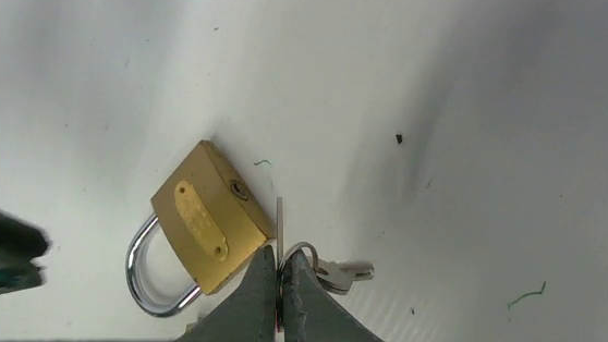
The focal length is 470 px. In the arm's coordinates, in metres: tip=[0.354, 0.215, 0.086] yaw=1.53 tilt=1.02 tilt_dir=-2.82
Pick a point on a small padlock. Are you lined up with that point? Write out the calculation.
Small padlock: pixel (209, 216)
Going straight down, the gripper lands at: (366, 245)
Offset right in the picture ≈ -0.077 m
Offset up in the picture ≈ 0.014 m
Picture right, in the arm's axes = (cos(yaw), sin(yaw)) = (cos(1.53), sin(1.53)) = (0.041, 0.999)
Picture up, in the arm's axes = (-sin(yaw), cos(yaw)) = (-0.999, 0.041)
Move = offset right · picture right + offset up · picture up = -0.077 · (0.041, 0.999) + 0.014 · (-0.999, 0.041) = (-0.017, -0.076) m
Goal = tip + move = (0.354, 0.215) + (-0.017, -0.076) = (0.337, 0.139) m
Length of the move = √((-0.017)² + (-0.076)²) = 0.078 m
Lined up (within 0.02 m)? 0.078 ≥ 0.02, so no
